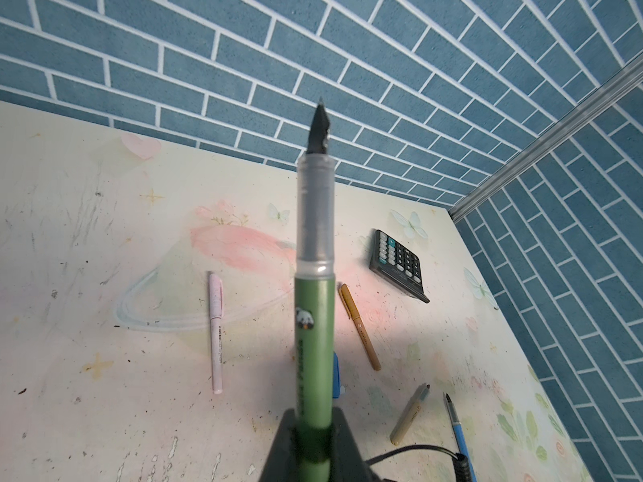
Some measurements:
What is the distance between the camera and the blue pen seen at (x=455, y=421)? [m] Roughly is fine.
The blue pen seen at (x=455, y=421) sits about 0.43 metres away.
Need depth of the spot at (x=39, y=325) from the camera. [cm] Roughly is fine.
Approximately 25 centimetres.
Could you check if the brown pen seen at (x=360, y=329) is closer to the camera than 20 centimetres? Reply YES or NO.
NO
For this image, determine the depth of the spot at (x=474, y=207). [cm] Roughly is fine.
Its depth is about 85 centimetres.
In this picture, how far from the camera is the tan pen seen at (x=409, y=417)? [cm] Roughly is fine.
The camera is 39 centimetres from the tan pen seen at (x=409, y=417).
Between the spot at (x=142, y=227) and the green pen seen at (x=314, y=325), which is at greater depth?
The spot at (x=142, y=227), it's more distant.
